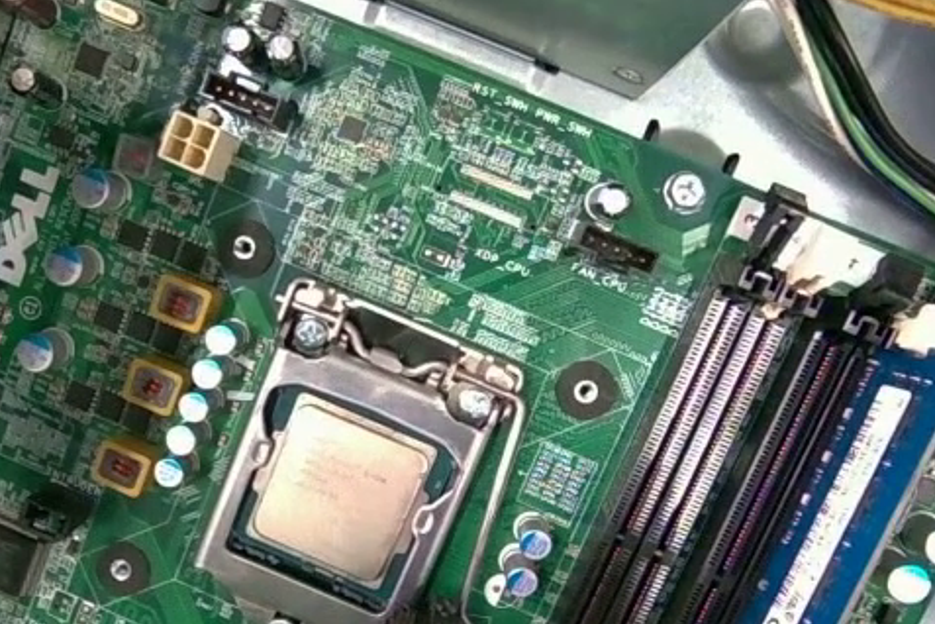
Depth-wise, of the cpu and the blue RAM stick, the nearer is the blue RAM stick.
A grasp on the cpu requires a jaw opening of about 1.2in.
